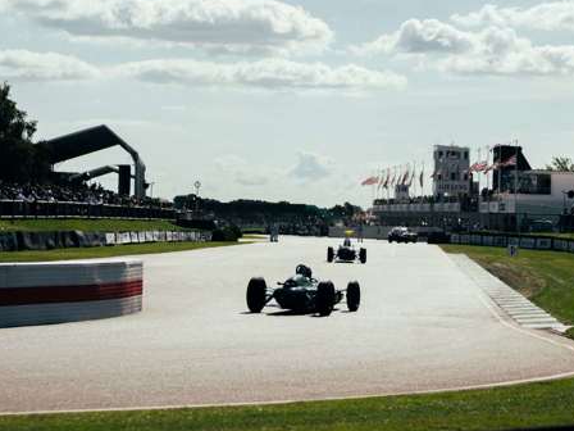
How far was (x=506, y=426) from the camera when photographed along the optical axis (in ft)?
38.9

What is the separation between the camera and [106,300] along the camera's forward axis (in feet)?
83.4

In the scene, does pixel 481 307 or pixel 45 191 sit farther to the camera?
pixel 45 191

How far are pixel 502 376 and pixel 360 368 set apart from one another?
1988 mm

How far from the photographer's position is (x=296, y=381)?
1635 centimetres

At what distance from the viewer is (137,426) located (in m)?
12.0

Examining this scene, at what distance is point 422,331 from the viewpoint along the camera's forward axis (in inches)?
944

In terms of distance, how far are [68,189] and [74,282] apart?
54221 millimetres

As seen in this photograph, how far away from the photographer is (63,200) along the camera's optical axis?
66442mm

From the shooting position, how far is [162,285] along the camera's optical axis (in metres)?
36.7

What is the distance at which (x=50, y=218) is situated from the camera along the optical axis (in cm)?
6024

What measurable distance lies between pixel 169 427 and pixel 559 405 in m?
4.33

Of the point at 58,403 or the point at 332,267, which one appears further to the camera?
the point at 332,267

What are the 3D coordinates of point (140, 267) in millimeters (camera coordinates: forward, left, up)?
(27131, 3158, -1118)

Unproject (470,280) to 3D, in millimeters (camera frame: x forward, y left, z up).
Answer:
(44162, -6383, -2247)

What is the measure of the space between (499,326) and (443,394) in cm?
1082

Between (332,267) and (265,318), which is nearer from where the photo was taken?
(265,318)

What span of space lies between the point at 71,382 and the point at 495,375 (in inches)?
231

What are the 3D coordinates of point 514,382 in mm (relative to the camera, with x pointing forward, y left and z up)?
(16637, -2970, -2185)

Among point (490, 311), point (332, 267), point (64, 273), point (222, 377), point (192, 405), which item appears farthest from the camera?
point (332, 267)

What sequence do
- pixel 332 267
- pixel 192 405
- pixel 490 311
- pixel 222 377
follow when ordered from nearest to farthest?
pixel 192 405 → pixel 222 377 → pixel 490 311 → pixel 332 267

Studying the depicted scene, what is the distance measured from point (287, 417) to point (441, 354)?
308 inches

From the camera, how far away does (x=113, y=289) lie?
25.7 metres
